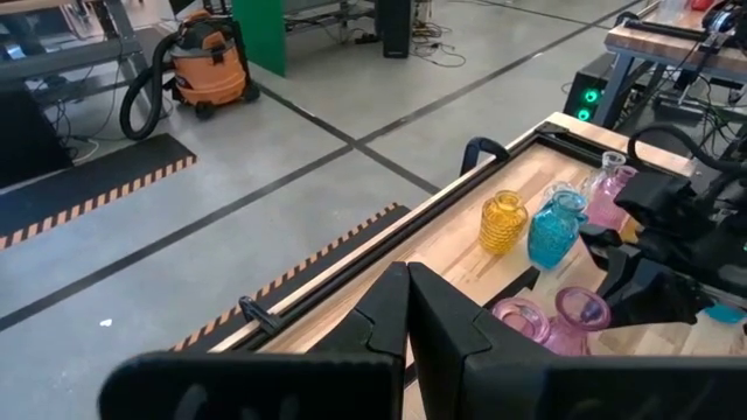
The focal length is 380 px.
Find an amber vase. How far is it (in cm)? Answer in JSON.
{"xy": [504, 211], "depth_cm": 59.4}
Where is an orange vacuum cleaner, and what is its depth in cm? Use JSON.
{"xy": [211, 83], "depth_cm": 272.0}
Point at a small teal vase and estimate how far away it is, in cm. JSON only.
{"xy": [558, 221], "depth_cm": 55.9}
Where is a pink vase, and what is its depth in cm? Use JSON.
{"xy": [581, 319], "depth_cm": 31.9}
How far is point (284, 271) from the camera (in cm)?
172.4
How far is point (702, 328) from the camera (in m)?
0.54
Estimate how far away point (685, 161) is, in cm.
84.8
